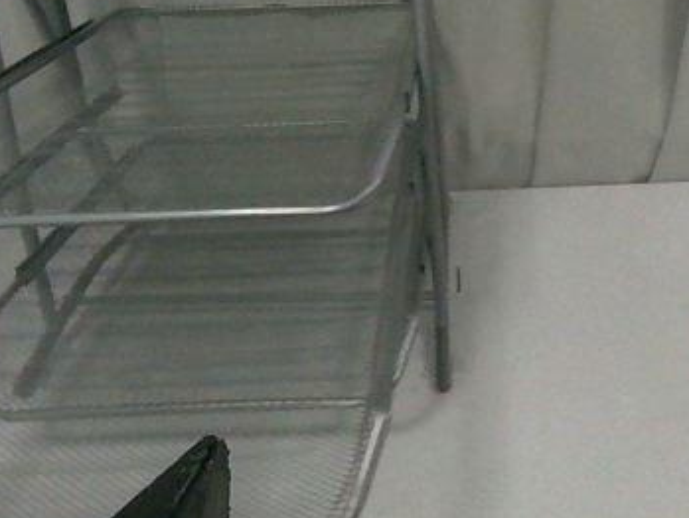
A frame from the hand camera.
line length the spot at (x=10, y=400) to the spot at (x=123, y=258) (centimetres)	19.0
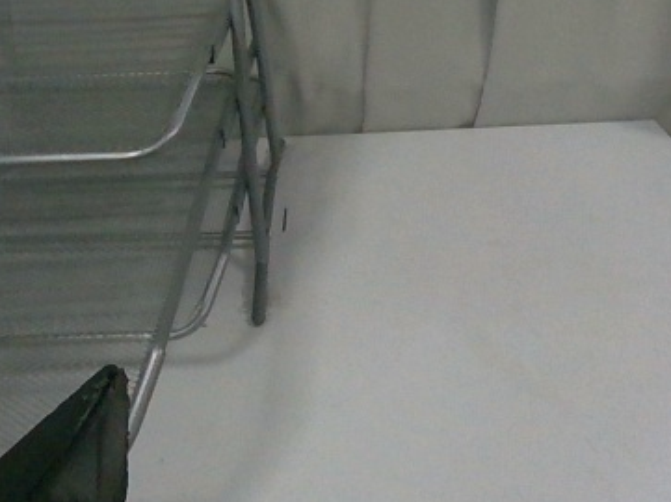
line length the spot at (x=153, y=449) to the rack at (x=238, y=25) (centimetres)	26.2
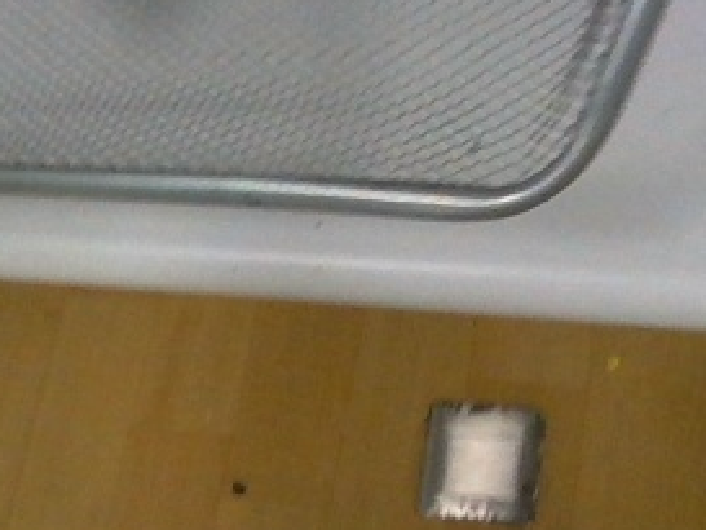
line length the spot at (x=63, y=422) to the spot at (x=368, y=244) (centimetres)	88.5
